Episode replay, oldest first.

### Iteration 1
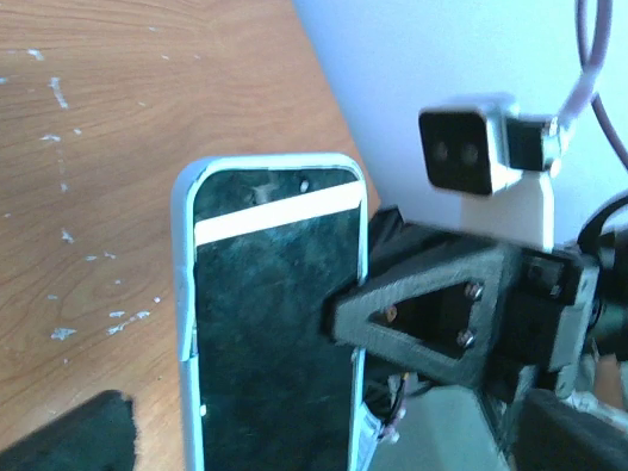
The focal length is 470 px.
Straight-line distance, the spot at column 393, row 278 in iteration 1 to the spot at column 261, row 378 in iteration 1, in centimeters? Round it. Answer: 7 centimeters
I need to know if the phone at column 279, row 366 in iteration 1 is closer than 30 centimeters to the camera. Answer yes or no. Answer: yes

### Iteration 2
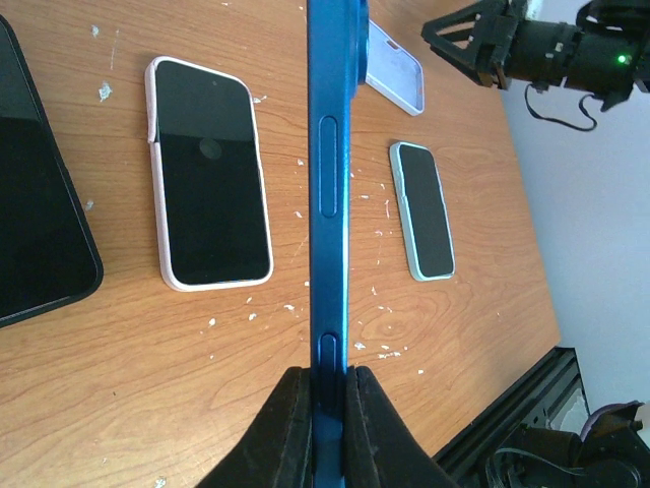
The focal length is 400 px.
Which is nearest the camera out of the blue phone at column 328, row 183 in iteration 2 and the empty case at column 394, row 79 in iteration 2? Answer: the blue phone

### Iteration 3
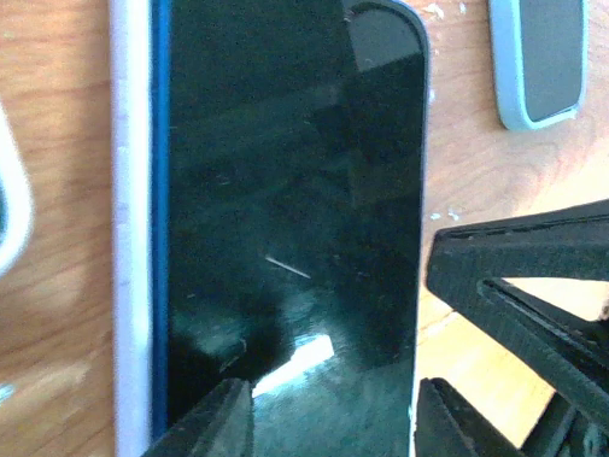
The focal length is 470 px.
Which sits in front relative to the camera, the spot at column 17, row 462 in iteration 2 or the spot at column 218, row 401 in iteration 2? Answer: the spot at column 17, row 462 in iteration 2
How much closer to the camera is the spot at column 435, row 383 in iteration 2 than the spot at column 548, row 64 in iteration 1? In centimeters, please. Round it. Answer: 18 centimeters
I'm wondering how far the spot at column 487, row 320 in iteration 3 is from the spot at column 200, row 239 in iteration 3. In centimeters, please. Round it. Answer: 8 centimeters
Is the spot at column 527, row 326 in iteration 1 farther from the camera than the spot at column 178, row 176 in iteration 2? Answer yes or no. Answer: no
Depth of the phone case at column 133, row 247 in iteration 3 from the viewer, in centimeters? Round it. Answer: 9 centimeters
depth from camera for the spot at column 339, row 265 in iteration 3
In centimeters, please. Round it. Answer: 12 centimeters
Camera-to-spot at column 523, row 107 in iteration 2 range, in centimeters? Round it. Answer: 73 centimeters
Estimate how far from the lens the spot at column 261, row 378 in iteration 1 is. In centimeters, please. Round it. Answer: 17 centimeters
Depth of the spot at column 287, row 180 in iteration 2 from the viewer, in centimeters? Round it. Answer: 32 centimeters
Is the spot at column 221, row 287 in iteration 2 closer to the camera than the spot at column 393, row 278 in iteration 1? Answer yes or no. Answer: no
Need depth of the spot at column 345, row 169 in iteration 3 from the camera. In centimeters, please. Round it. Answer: 12 centimeters
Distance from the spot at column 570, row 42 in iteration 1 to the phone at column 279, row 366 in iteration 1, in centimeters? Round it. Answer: 59 centimeters
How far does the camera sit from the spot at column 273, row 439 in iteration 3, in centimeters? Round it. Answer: 11 centimeters
